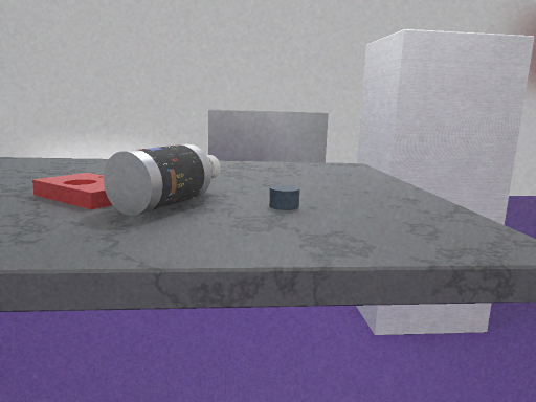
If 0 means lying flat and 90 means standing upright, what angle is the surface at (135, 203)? Approx. 90°.
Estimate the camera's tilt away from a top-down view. Approx. 77°.
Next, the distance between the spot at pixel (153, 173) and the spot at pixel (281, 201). Approx. 13.6 centimetres.
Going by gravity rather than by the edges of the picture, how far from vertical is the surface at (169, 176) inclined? Approx. 13°.
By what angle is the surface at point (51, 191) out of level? Approx. 90°.
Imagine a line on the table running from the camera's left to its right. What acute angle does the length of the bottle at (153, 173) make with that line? Approx. 63°.
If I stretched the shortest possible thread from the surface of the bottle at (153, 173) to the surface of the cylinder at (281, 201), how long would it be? Approx. 6.9 centimetres.
